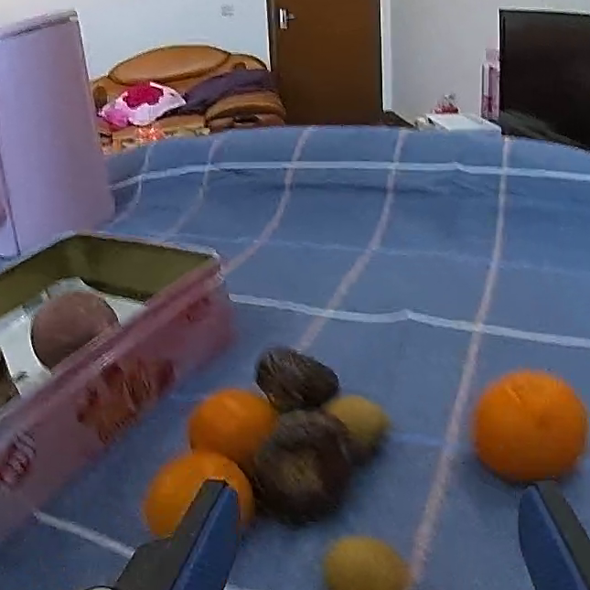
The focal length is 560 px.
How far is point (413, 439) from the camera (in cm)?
23.7
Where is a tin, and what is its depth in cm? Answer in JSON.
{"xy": [78, 438], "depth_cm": 21.7}
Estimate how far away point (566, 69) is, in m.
1.581
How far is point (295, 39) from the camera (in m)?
3.840
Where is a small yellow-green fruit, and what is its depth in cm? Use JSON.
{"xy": [366, 566], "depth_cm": 16.2}
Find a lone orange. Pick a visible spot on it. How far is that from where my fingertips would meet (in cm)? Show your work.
Where the fingertips would meet: pixel (380, 499), depth: about 12.9 cm
Lone orange: pixel (531, 424), depth: about 19.9 cm
Forward = object depth - fingertip depth = 19.9 - 12.9 = 7.0 cm
Right of the fingertips: about 5.6 cm
Down from the fingertips: about -0.7 cm
Distance = sqrt(forward^2 + right^2 + down^2) = sqrt(7.0^2 + 5.6^2 + (-0.7)^2) = 9.0 cm
